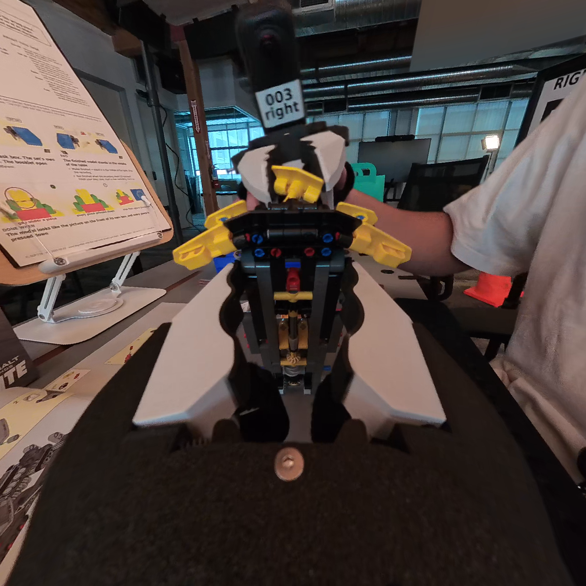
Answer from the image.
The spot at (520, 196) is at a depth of 30.1 centimeters.
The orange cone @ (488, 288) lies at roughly 196.4 centimeters from the camera.
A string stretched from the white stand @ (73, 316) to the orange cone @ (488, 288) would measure 248.2 centimeters.
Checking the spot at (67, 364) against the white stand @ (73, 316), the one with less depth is the spot at (67, 364).
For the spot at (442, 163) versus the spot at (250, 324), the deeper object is the spot at (442, 163).
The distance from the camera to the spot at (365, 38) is 394.0 centimeters.
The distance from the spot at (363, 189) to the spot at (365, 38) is 444.8 centimeters.
